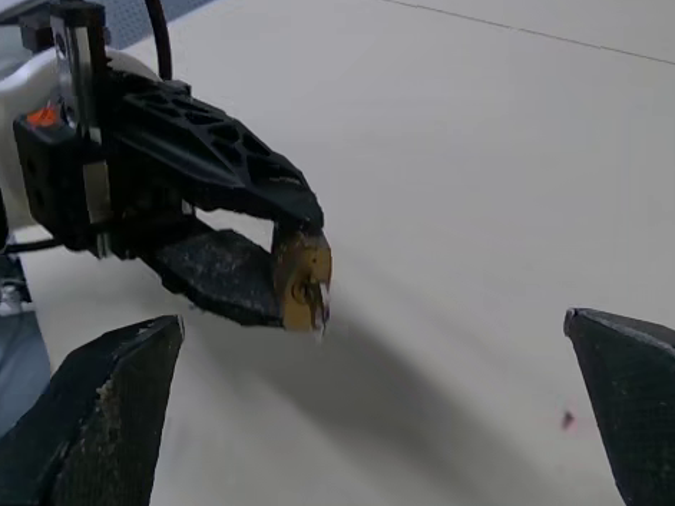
The padlock near x=301, y=281 — how long is it in centimetres?
approximately 2.4cm
